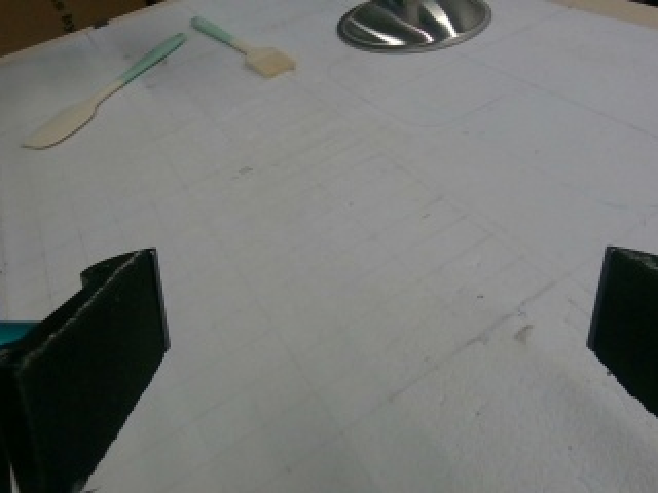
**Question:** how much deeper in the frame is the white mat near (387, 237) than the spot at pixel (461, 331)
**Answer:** Approximately 4.6 cm.

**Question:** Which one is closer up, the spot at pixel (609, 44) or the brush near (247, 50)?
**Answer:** The spot at pixel (609, 44).

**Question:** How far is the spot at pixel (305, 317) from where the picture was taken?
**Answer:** 21.2 cm from the camera.

